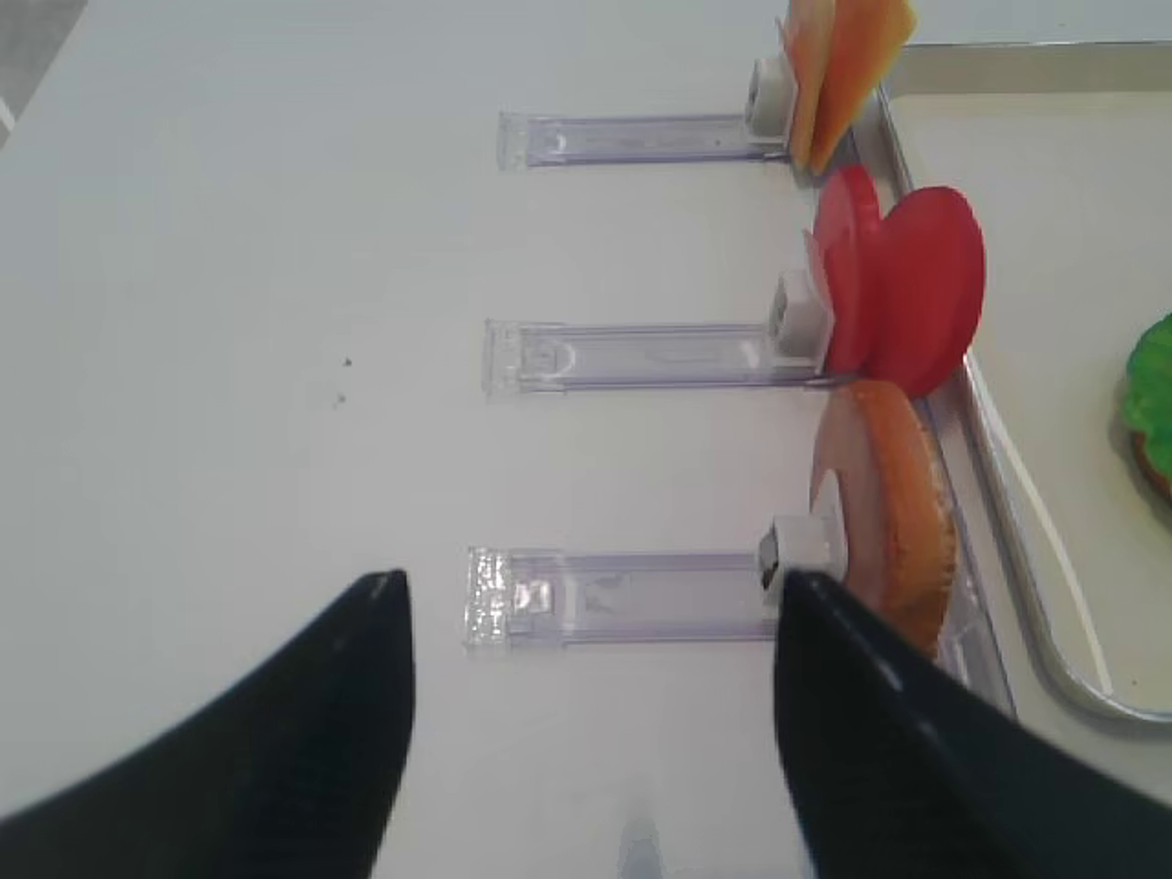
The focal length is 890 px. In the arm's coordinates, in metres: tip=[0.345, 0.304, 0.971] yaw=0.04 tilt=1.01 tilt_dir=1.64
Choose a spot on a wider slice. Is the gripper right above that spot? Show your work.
Wider slice: at (872, 438)
Going straight down, the gripper lands at: (626, 867)
Error right in the picture ≈ 0.077 m
Error up in the picture ≈ 0.096 m
Picture right, in the arm's axes = (cos(yaw), sin(yaw)) = (cos(0.04), sin(0.04)) = (0.999, 0.040)
Picture up, in the arm's axes = (-sin(yaw), cos(yaw)) = (-0.040, 0.999)
Move = error right * picture right + error up * picture up = 0.077 * (0.999, 0.040) + 0.096 * (-0.040, 0.999) = (0.073, 0.099) m
New position = tip + move = (0.345, 0.304) + (0.073, 0.099) = (0.418, 0.403) m
Distance to move = sqrt(0.073^2 + 0.099^2) = 0.123 m
Lined up (within 0.02 m)? 0.123 >= 0.02, so no
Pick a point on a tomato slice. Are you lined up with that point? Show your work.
Tomato slice: at (848, 202)
Going straight down, the gripper lands at: (626, 867)
Error right in the picture ≈ 0.095 m
Error up in the picture ≈ 0.211 m
Picture right, in the arm's axes = (cos(yaw), sin(yaw)) = (cos(0.04), sin(0.04)) = (0.999, 0.040)
Picture up, in the arm's axes = (-sin(yaw), cos(yaw)) = (-0.040, 0.999)
Move = error right * picture right + error up * picture up = 0.095 * (0.999, 0.040) + 0.211 * (-0.040, 0.999) = (0.086, 0.215) m
New position = tip + move = (0.345, 0.304) + (0.086, 0.215) = (0.431, 0.519) m
Distance to move = sqrt(0.086^2 + 0.215^2) = 0.232 m
Lined up (within 0.02 m)? 0.232 >= 0.02, so no
